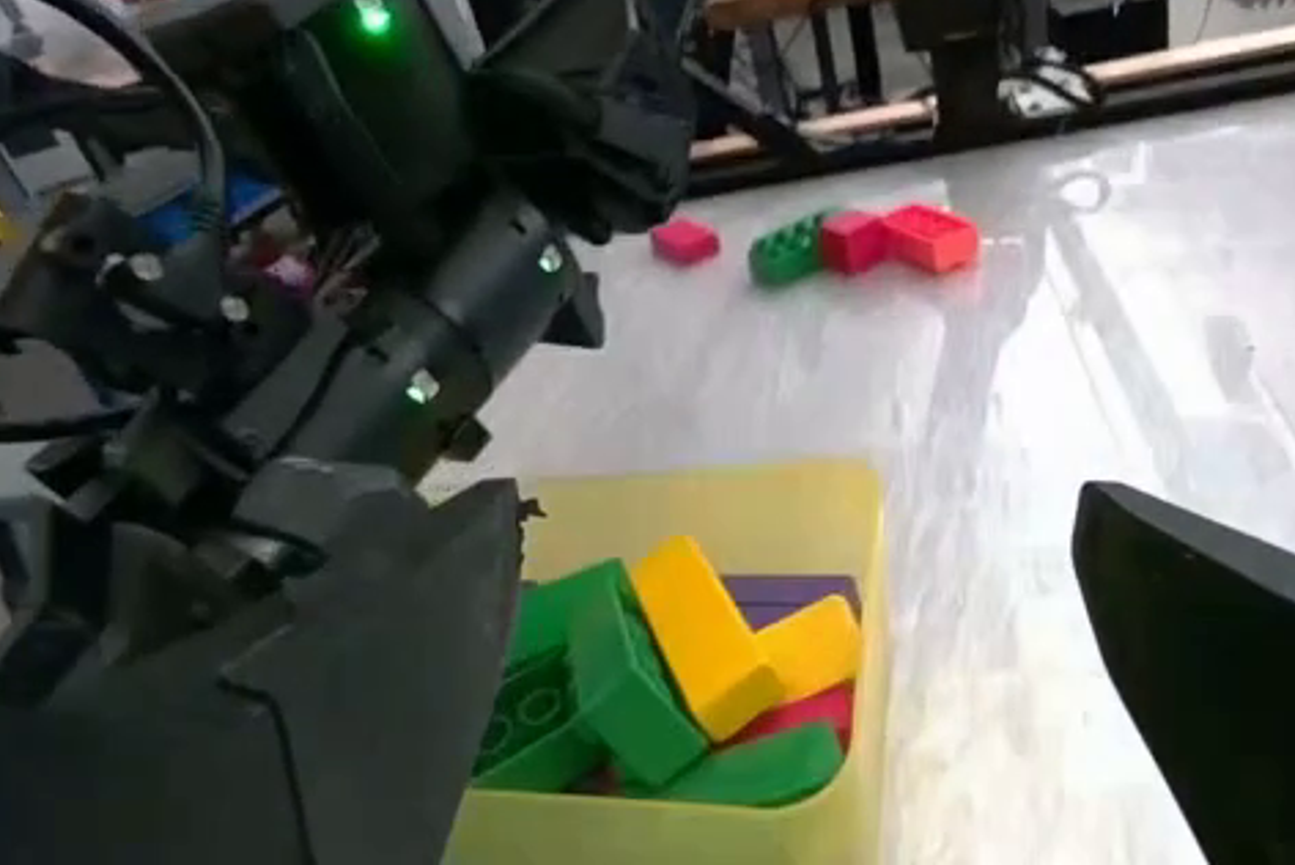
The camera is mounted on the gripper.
**Question:** With focus locked on the green studded plastic brick at pixel (783,251), does the green block at pixel (624,696) sit behind the focus or in front of the focus?
**Answer:** In front of the focus

**Question:** Ranking the objects by how close they appear to the image's bottom edge, closest first, does the green block at pixel (624,696) rank above the green studded plastic brick at pixel (783,251)?
**Answer:** Yes

